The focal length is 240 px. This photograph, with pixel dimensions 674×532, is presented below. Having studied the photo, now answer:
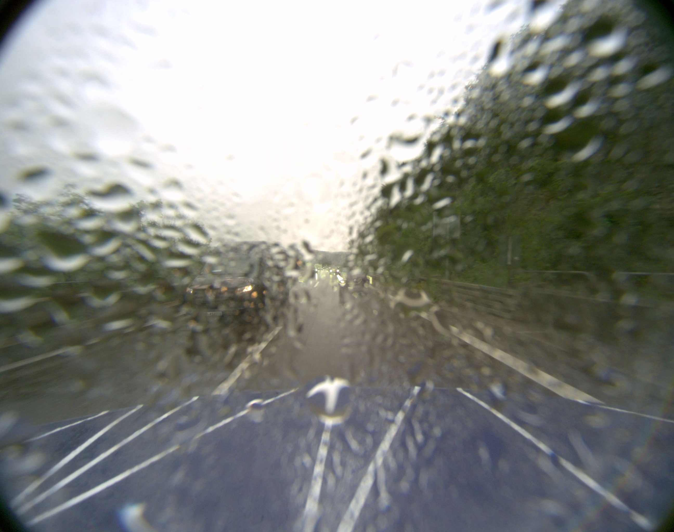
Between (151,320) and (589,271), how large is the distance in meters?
15.4

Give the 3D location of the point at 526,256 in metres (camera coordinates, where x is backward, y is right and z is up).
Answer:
(-10.37, 8.24, 0.54)

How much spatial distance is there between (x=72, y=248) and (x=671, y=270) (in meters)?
24.9

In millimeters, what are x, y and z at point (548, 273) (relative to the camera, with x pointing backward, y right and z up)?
(-9305, 8250, -208)

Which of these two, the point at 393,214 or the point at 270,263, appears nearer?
the point at 270,263

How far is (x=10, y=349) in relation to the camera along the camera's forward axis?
4900 mm

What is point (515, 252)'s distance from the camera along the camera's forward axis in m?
5.53

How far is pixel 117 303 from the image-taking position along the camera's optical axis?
758 cm

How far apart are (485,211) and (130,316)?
55.1ft

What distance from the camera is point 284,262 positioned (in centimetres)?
1111

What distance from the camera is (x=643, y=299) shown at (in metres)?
7.35

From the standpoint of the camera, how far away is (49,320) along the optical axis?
5.76 m

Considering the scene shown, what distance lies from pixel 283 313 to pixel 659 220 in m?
13.2

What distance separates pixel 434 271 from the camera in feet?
55.5

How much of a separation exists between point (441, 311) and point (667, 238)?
288 inches

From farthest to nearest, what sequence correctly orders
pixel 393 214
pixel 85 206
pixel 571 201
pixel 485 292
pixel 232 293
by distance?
pixel 393 214 → pixel 85 206 → pixel 571 201 → pixel 485 292 → pixel 232 293

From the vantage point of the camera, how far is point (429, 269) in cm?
1627

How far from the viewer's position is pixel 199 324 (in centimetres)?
683

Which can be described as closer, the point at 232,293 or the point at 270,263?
the point at 232,293

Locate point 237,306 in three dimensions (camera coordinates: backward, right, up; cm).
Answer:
(-630, -268, -100)

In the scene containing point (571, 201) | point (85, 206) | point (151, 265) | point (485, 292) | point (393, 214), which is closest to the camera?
point (485, 292)

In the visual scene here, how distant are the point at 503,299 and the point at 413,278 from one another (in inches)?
262
